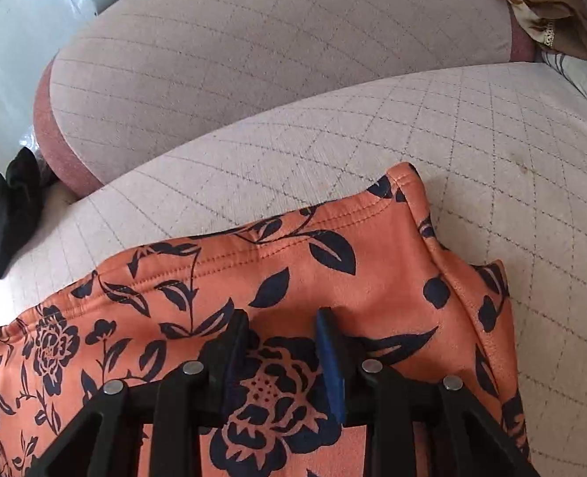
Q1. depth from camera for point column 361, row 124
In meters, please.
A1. Estimated at 0.196 m.

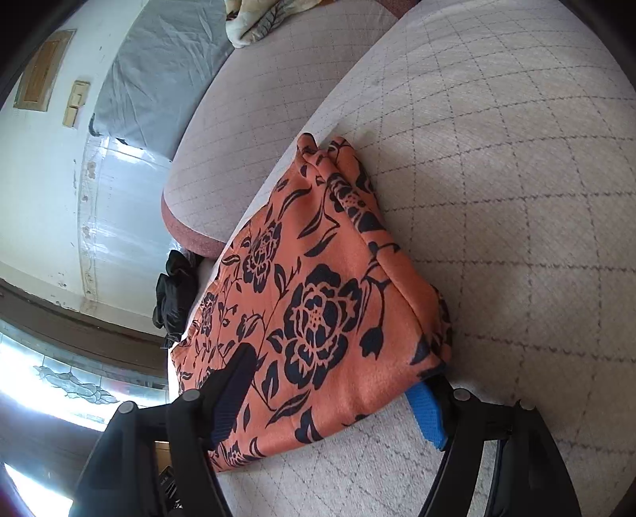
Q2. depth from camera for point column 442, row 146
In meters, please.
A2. Estimated at 0.122 m.

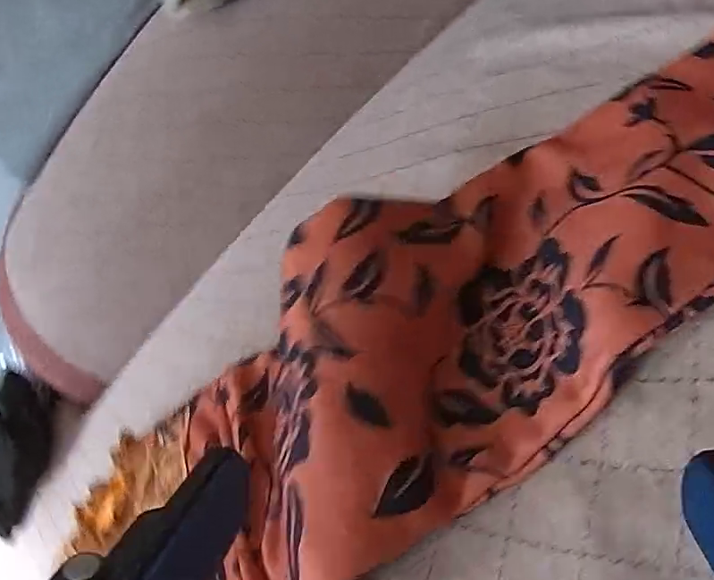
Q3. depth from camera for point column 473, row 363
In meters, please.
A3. Estimated at 0.190 m.

